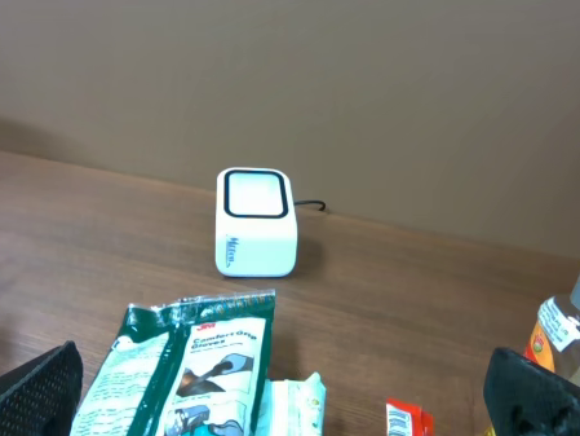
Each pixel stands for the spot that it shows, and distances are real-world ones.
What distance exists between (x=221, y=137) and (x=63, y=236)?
0.870 ft

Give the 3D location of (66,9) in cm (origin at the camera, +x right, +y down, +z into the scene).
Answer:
(-34.1, -31.7, 62.6)

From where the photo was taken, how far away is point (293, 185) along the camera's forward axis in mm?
650

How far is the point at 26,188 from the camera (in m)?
0.625

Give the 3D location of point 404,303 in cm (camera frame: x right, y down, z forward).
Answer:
(12.3, 9.1, 45.0)

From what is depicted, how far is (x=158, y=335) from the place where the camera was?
0.345 metres

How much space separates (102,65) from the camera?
64.8 centimetres

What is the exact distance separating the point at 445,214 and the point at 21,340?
20.93 inches

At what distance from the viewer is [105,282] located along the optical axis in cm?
43.0

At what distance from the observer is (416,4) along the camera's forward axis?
511 millimetres

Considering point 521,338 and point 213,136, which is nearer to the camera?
point 521,338

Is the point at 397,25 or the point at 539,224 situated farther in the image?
the point at 539,224

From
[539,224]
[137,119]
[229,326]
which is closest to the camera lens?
[229,326]

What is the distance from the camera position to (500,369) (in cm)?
9.0

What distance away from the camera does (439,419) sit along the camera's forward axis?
316 mm

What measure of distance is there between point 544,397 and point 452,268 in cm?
47.9

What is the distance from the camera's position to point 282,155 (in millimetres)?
635

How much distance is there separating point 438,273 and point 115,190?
0.484m

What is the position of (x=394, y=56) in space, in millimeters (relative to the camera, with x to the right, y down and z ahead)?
(135, -209, 540)

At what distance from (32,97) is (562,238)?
2.821 ft

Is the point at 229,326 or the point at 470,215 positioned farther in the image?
the point at 470,215

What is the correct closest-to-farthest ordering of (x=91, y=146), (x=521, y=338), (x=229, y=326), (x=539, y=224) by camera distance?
(x=229, y=326) < (x=521, y=338) < (x=539, y=224) < (x=91, y=146)

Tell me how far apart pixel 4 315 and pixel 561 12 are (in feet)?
2.178
